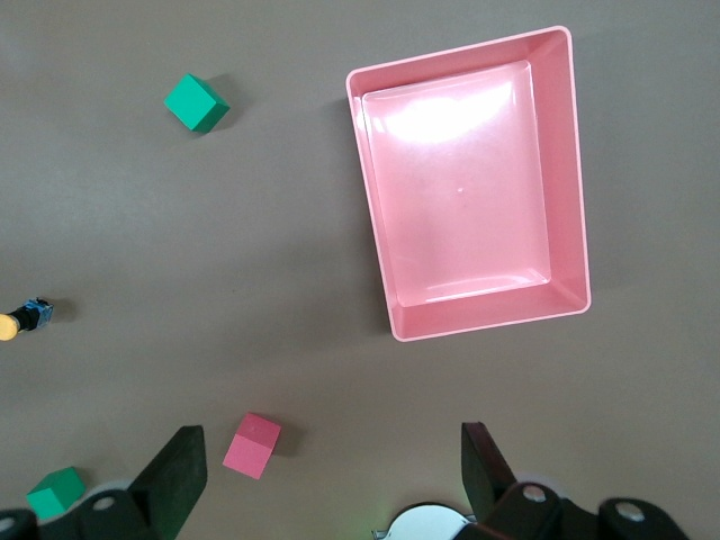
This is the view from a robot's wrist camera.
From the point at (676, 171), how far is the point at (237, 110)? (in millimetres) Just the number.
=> 588
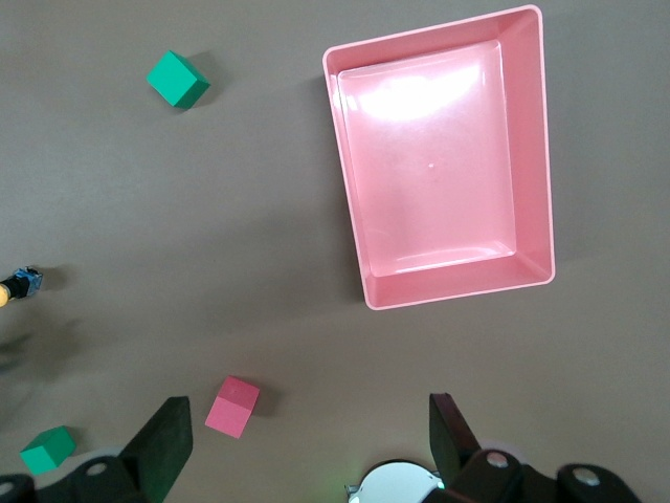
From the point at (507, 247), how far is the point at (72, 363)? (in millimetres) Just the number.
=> 743
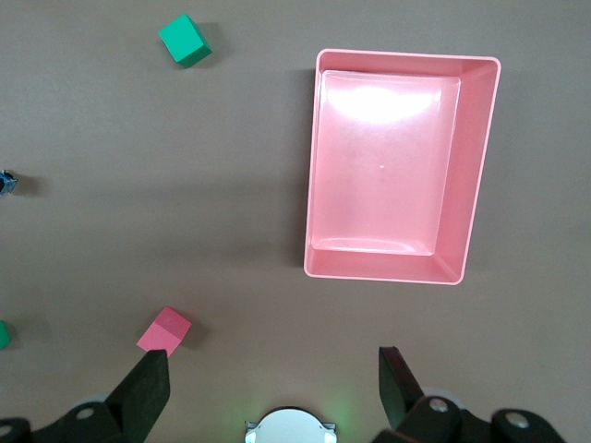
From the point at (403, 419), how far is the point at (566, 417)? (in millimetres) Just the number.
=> 858
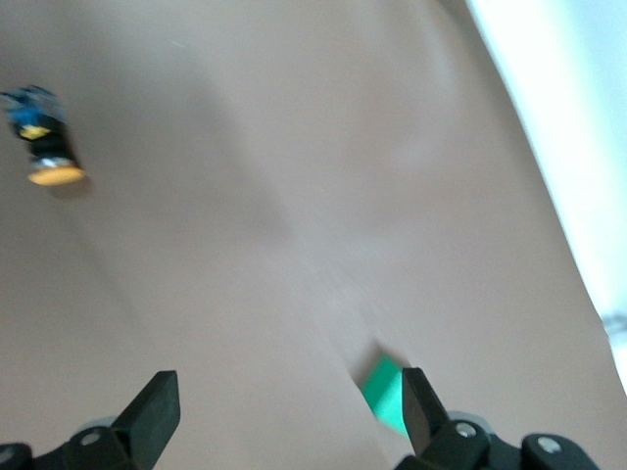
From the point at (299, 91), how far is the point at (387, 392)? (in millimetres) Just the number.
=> 309
